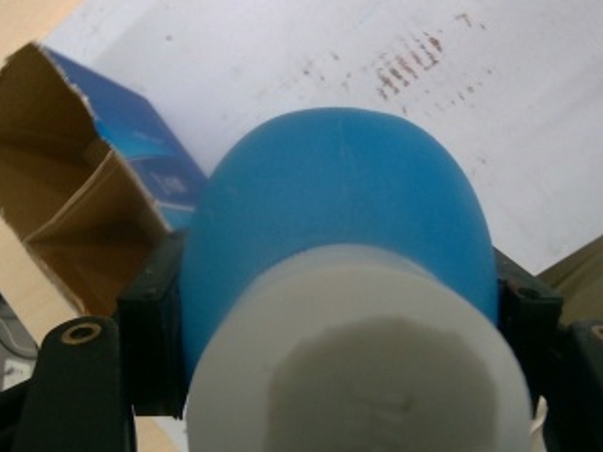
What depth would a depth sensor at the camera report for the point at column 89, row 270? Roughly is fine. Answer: around 32 cm
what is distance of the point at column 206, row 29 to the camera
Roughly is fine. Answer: around 41 cm
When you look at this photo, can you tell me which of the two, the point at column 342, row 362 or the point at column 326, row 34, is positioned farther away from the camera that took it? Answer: the point at column 326, row 34
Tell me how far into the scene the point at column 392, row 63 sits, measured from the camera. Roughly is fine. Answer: around 40 cm
